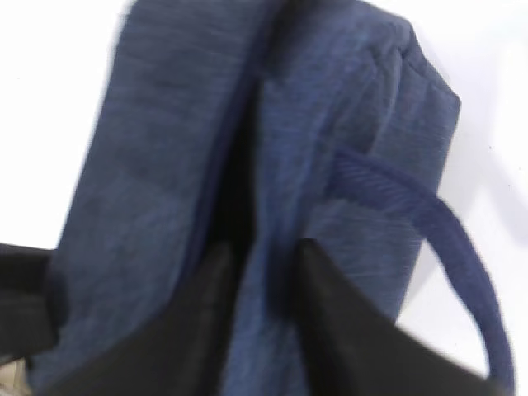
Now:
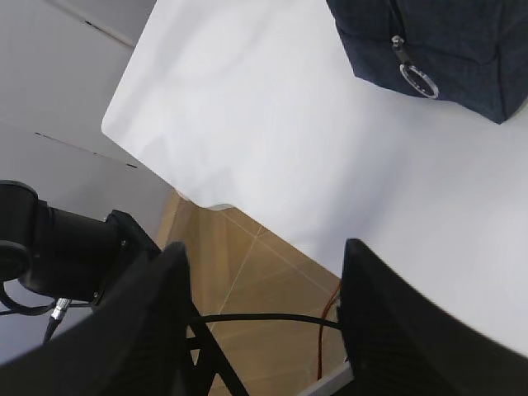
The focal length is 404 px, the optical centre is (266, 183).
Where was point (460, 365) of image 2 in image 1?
on the gripper
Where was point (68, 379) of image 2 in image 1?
on the gripper
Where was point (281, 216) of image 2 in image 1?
out of view
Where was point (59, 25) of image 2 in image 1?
out of view
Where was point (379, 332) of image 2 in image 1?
on the gripper
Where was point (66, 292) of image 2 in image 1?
out of view
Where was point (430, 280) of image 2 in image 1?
out of view
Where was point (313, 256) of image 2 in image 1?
out of view
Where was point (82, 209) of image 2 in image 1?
out of view
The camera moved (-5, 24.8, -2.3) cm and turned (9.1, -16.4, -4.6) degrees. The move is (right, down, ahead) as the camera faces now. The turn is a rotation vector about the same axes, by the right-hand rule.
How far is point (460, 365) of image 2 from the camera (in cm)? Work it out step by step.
Same point in image 1: it moves with the camera, so can't triangulate
Depth by eye: about 6.2 cm
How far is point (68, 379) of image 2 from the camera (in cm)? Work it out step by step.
Same point in image 1: it moves with the camera, so can't triangulate
Depth by eye: about 5.8 cm
